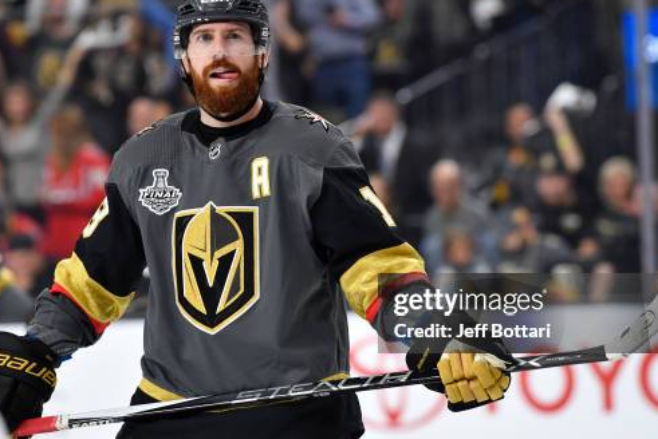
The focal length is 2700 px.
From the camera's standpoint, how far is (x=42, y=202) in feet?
44.4

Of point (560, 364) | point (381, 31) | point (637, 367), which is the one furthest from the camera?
point (381, 31)

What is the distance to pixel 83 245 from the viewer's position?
607 cm

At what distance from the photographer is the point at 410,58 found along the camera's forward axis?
42.9 feet

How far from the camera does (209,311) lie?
5751mm

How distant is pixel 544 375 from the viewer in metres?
10.1

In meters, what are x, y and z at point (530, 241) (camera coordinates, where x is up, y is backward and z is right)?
(-0.10, -12.59, 0.94)

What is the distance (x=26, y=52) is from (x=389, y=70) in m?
2.14

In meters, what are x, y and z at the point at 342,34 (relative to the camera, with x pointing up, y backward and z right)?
(0.92, -13.31, 0.07)

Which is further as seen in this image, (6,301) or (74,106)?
(74,106)

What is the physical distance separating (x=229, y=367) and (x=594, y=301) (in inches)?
34.5

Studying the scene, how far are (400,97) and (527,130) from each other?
73 cm

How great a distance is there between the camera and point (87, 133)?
44.7 feet

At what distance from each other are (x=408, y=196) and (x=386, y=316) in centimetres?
732

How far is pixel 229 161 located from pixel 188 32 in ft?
1.12

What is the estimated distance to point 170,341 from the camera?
19.1 feet

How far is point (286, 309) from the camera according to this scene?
18.7 ft

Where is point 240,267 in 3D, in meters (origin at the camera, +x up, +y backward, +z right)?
(-0.10, -5.77, -0.19)

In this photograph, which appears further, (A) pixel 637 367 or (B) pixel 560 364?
(A) pixel 637 367

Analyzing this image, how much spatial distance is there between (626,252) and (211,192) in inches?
263

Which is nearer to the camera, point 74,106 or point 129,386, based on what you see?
point 129,386

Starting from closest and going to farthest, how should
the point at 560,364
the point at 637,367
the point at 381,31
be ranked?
the point at 560,364
the point at 637,367
the point at 381,31

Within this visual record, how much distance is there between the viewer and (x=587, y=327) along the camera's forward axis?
566 centimetres
